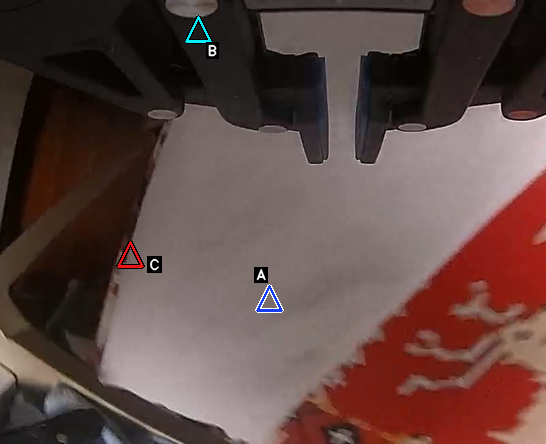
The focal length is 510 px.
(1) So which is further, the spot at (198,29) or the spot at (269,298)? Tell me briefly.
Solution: The spot at (269,298), I'd say.
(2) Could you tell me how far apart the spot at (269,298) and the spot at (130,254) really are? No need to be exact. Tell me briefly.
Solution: Close to 71 mm.
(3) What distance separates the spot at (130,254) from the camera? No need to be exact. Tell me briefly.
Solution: 237 mm from the camera.
